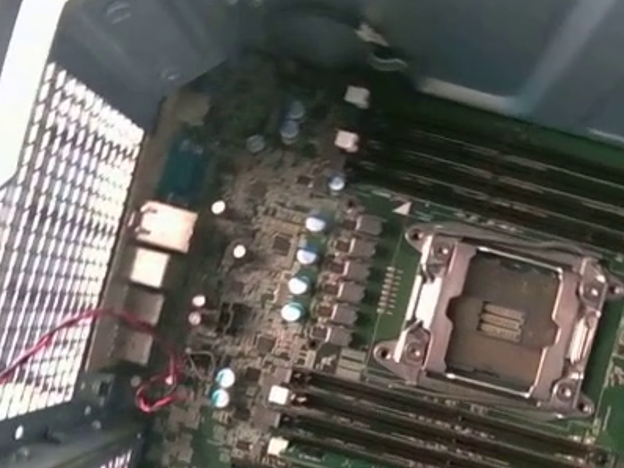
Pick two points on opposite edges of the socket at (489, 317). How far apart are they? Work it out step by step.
Actual size ≈ 8.5 cm
Edge pixels: (409, 302), (595, 337)
Apparent size = √((595 − 409)² + (337 − 302)²) = 189 px
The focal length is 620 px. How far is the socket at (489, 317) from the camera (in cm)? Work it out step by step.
Distance from the camera = focal length × actual size ÷ apparent size = 620 × 8.5 ÷ 189 = 27.9 cm
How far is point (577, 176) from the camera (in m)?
0.283
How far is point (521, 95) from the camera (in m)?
0.267
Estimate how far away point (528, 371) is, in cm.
28.1
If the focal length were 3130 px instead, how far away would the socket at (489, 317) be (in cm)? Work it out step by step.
Distance from the camera = focal length × actual size ÷ apparent size = 3130 × 8.5 ÷ 189 = 140.8 cm
